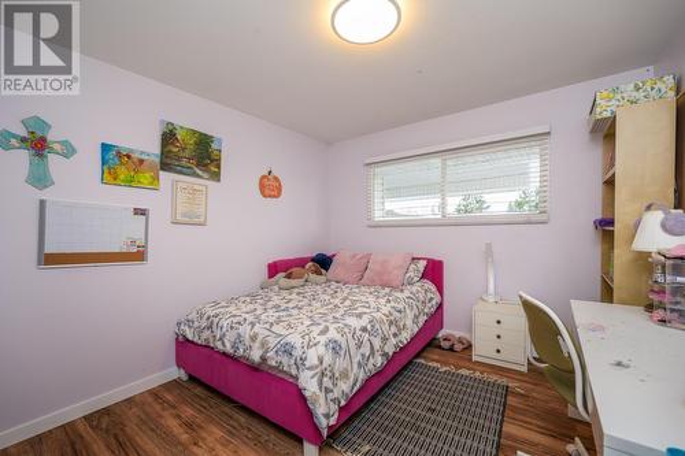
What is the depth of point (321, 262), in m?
3.449
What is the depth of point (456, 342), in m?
2.789
